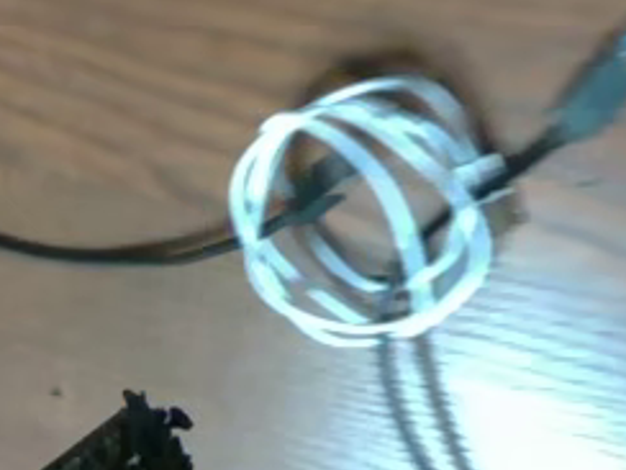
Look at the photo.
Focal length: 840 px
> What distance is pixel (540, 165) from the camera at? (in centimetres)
25 cm
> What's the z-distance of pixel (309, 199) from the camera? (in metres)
0.29 m
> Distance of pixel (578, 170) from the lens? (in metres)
0.25 m
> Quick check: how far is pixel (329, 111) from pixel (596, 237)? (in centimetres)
9 cm
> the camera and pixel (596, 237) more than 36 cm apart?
Nope
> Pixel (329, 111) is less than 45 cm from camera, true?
Yep
